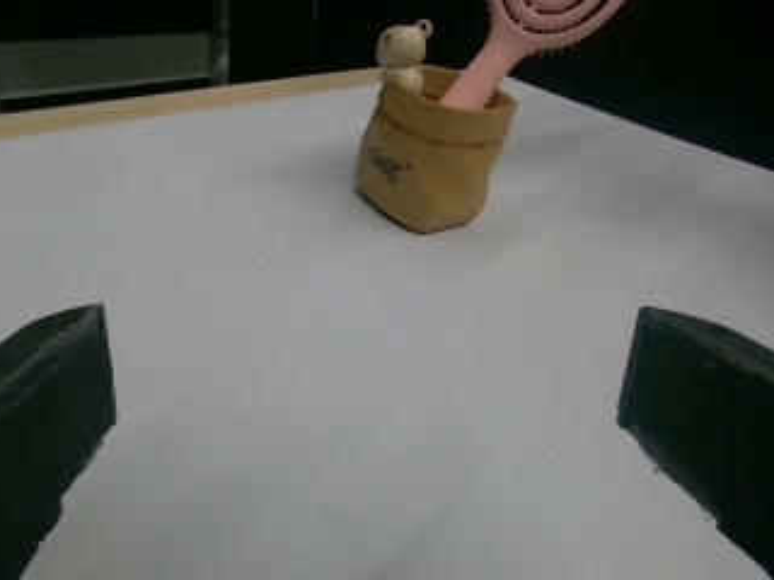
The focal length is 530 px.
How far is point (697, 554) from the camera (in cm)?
17.9
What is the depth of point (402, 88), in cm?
28.7
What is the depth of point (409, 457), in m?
0.193
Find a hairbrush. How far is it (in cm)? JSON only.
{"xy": [523, 27], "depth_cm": 28.2}
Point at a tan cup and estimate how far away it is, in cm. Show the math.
Position in the image: (431, 146)
Edges: (365, 128), (489, 169)
Size in the image = √((489 - 365)² + (169 - 128)²) = 131 px
True size ≈ 7.7 cm
Depth = focal length · true size / size in the image = 530 · 7.7 / 131 = 31.2 cm
